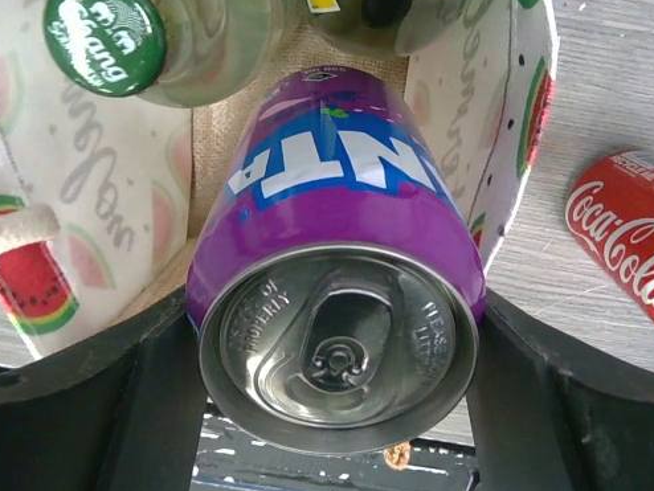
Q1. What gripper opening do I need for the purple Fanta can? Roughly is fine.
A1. approx. 57 mm

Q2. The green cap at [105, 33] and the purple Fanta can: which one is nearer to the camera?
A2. the purple Fanta can

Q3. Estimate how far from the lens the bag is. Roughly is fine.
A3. approx. 210 mm

